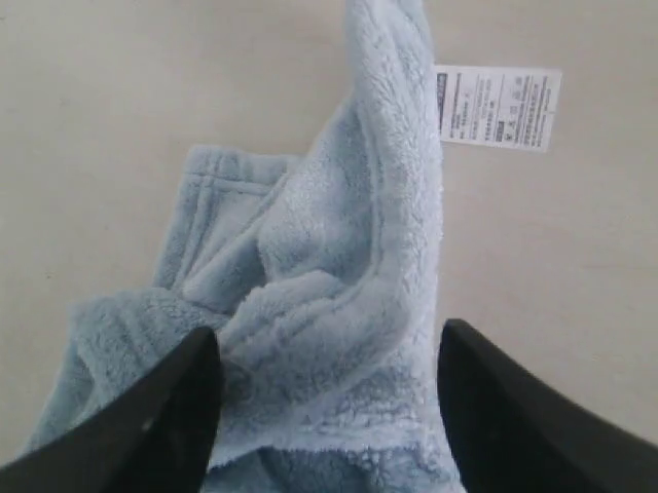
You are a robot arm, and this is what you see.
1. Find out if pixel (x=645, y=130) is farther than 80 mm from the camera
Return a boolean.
True
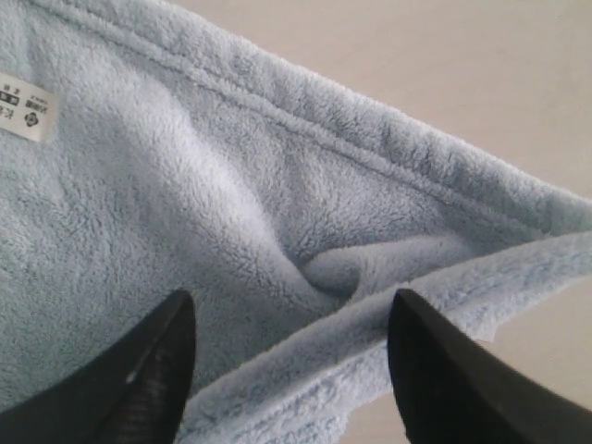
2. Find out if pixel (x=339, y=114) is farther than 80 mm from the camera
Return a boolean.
True
